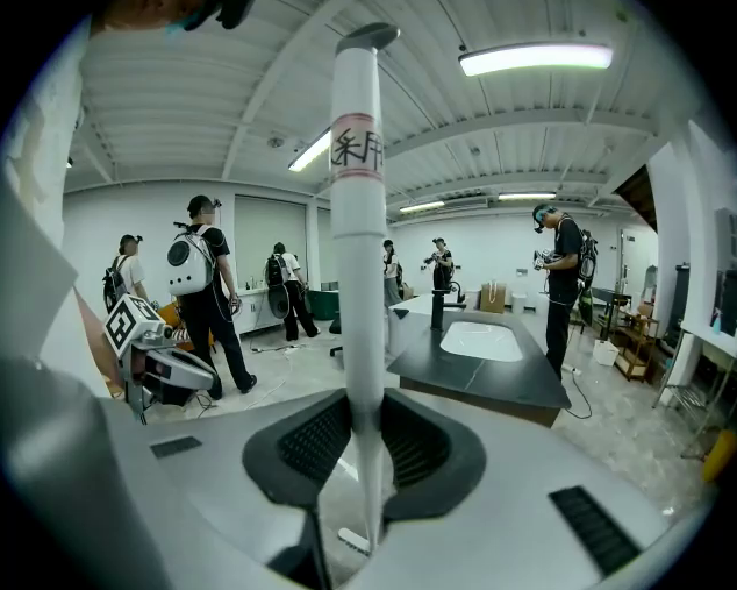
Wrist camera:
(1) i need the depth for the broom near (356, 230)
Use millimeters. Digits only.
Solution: 68
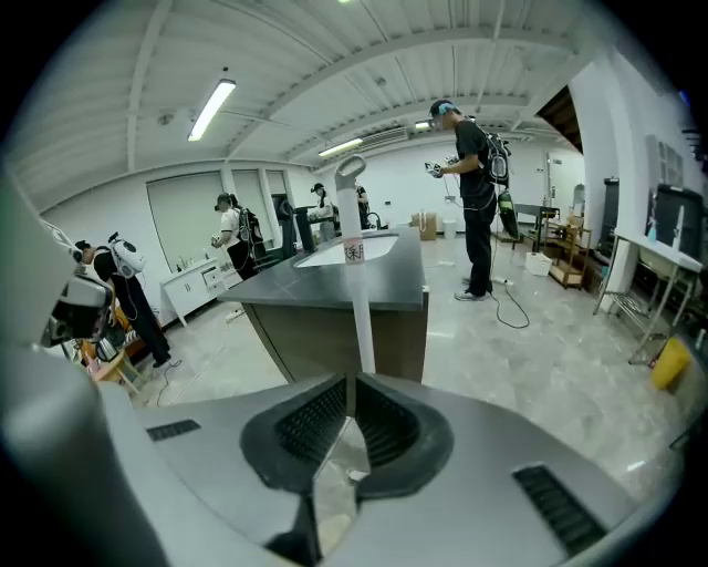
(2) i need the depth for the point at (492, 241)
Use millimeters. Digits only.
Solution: 2775
